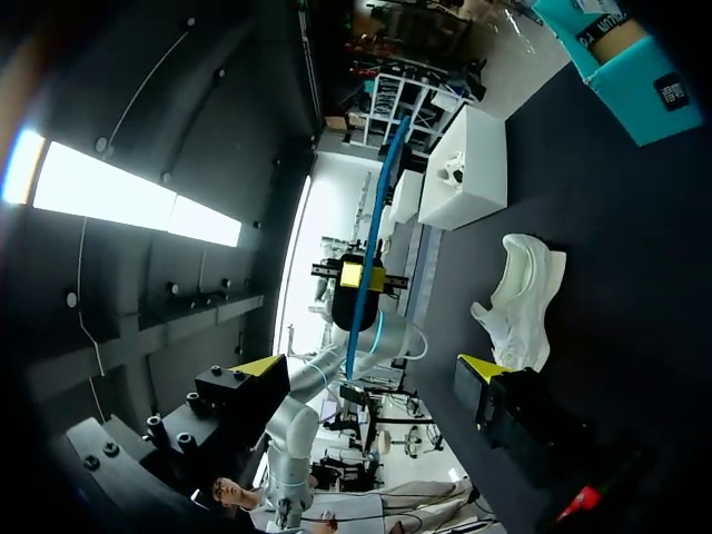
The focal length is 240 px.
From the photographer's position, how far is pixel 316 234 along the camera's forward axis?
4.831 m

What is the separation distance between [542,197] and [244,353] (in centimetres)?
587.8

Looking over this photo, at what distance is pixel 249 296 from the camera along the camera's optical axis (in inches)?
164.31

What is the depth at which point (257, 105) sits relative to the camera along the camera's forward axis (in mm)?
2855

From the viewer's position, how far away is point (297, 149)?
15.298ft

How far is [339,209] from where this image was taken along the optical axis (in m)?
4.814

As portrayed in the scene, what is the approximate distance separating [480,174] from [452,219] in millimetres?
243

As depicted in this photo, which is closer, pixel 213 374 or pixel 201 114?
pixel 213 374

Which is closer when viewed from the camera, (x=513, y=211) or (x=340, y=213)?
(x=513, y=211)

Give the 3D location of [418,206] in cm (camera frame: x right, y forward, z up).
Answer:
(32.3, 157.2, 47.2)

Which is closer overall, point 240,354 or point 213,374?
point 213,374

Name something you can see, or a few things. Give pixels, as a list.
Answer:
- teal shoebox [634,67]
- insole [373,223]

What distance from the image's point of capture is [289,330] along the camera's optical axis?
6.986ft

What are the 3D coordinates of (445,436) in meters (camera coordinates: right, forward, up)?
(0.215, 0.546, -0.483)

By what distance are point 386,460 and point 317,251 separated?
4.283 metres

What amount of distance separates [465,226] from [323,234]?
14.243 ft

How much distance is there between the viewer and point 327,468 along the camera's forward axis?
2985 millimetres

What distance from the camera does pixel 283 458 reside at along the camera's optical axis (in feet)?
1.390
